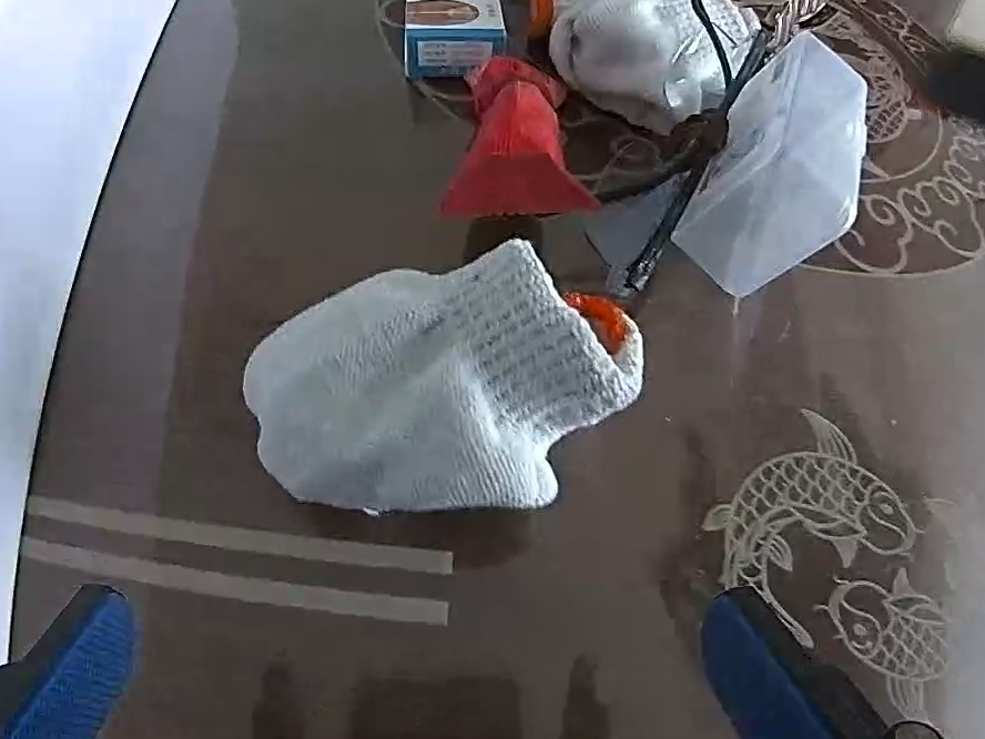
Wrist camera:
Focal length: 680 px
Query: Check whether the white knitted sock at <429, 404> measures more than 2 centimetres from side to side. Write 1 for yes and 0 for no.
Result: 1
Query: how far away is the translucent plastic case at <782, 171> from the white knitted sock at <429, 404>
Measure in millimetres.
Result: 119 millimetres
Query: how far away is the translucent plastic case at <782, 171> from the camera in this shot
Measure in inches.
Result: 6 inches
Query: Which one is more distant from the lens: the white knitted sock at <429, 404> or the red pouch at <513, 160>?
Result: The red pouch
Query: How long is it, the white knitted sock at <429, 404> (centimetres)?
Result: 10 centimetres
